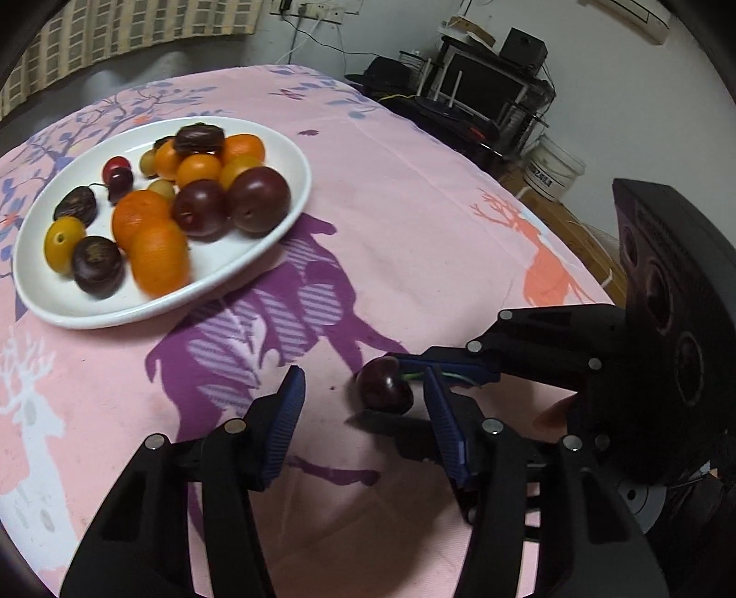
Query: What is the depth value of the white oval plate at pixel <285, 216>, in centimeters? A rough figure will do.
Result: About 16 centimeters
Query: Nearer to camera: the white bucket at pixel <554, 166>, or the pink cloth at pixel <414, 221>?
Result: The pink cloth
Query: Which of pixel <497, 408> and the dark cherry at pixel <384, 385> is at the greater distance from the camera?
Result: Pixel <497, 408>
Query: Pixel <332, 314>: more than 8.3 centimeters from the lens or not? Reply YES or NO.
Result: YES
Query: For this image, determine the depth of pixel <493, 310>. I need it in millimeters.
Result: About 210 millimeters
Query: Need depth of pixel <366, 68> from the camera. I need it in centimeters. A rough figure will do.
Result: About 100 centimeters
